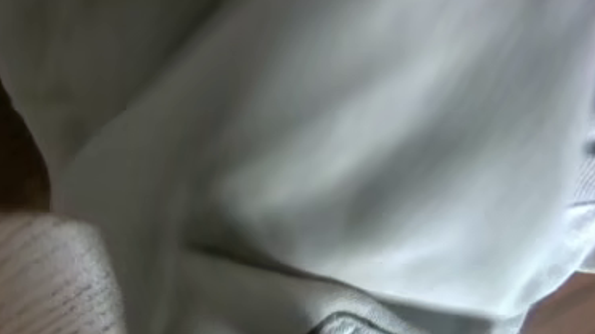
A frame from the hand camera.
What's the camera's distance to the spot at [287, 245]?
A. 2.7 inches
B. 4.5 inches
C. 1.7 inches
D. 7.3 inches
B.
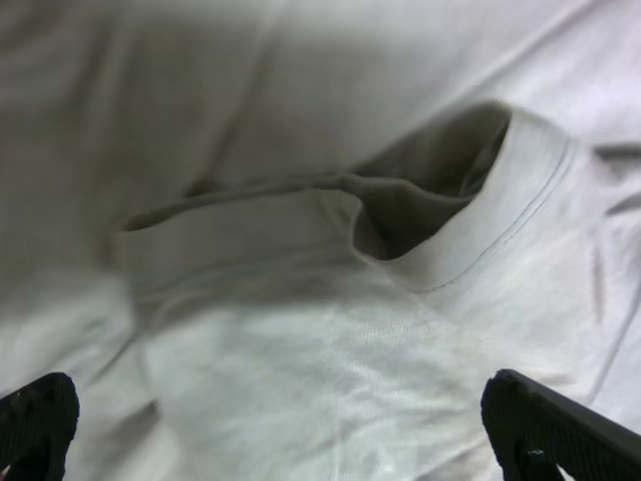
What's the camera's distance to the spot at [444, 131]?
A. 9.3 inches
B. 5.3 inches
B.
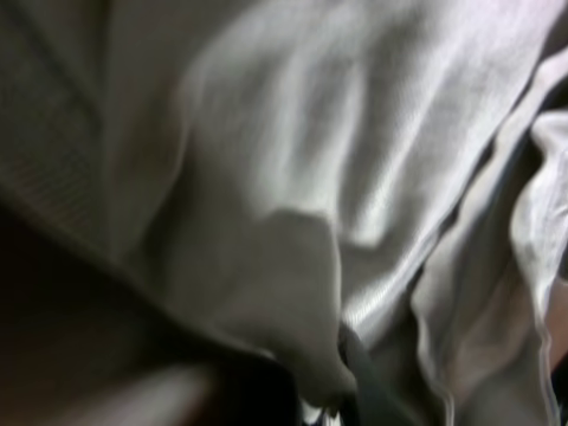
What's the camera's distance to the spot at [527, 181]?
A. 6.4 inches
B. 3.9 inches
A.
